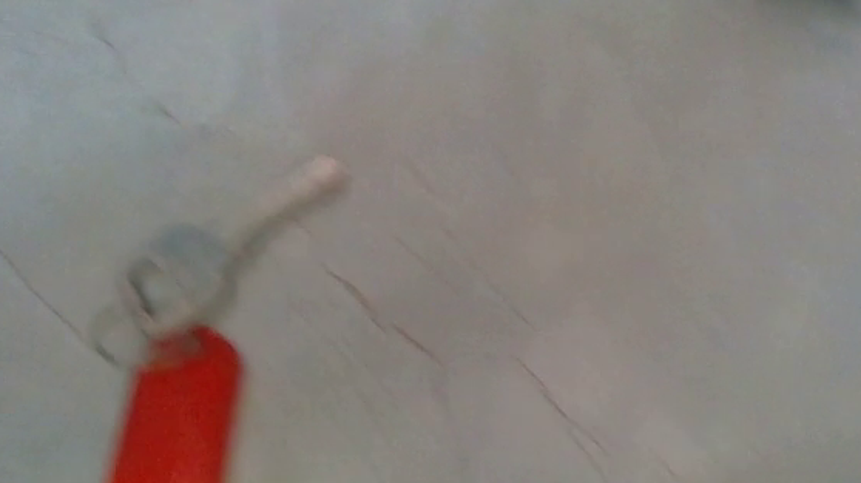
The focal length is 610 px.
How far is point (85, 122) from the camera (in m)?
0.15
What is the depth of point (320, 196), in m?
0.13
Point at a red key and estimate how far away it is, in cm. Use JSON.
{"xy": [167, 477], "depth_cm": 10.6}
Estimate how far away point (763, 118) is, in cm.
12.3
